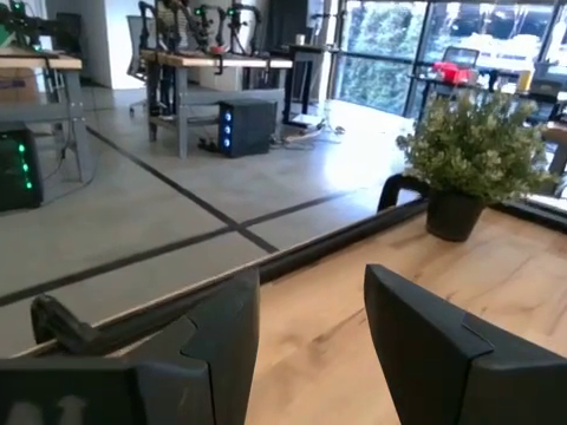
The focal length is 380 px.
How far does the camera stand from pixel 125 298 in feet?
5.68

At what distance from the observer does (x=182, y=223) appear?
2.48 meters

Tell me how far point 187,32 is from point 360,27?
246.6 centimetres

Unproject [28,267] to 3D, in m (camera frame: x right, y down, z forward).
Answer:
(-1.262, 0.273, 1.852)

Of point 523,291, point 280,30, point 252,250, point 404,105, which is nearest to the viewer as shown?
point 523,291

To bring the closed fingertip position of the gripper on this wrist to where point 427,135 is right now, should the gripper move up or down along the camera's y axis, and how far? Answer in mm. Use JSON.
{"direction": "up", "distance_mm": 127}

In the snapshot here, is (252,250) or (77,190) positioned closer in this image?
(252,250)

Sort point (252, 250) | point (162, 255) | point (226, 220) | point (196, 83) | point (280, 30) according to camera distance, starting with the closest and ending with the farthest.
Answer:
point (162, 255), point (252, 250), point (226, 220), point (196, 83), point (280, 30)

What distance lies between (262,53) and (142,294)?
124.76 inches

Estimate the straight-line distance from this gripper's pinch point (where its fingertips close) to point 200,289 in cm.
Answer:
30.7

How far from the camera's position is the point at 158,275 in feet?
6.30

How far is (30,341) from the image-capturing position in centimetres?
142.5

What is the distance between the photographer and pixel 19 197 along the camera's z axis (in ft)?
7.72

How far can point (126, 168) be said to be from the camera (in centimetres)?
329.6

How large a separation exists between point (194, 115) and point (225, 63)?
1.01 metres

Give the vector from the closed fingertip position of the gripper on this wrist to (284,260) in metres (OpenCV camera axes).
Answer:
(-0.007, 0.038, 0.357)

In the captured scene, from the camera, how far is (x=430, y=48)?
471.8 centimetres

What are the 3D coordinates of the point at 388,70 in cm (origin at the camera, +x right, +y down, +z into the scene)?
(137.0, -186.8, 506.0)

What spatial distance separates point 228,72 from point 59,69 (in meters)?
1.97

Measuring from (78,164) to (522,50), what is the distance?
4.60 metres

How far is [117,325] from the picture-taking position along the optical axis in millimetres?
337

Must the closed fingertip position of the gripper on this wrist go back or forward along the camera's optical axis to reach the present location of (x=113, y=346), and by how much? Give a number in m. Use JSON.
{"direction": "forward", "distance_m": 0.212}

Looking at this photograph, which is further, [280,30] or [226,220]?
[280,30]

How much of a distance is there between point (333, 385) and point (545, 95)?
14.712 ft

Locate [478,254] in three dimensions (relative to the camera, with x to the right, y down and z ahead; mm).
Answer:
(286, 62, 564)

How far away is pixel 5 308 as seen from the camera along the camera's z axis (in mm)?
1576

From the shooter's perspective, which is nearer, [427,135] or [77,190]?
[427,135]
